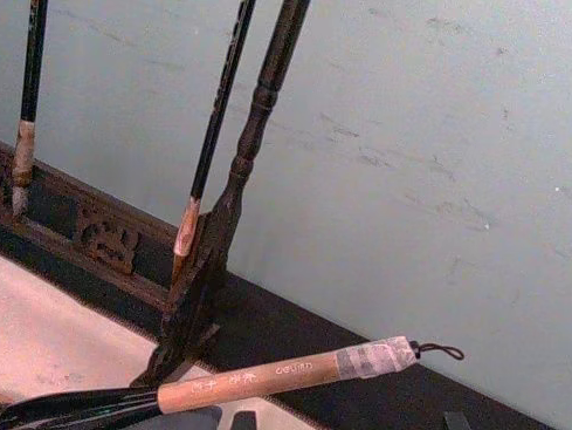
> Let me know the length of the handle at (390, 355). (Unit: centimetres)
Estimated 11.4 centimetres.
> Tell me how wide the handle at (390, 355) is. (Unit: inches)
I'd say 0.5 inches.
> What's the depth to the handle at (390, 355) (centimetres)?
The camera is 19.6 centimetres from the handle at (390, 355).
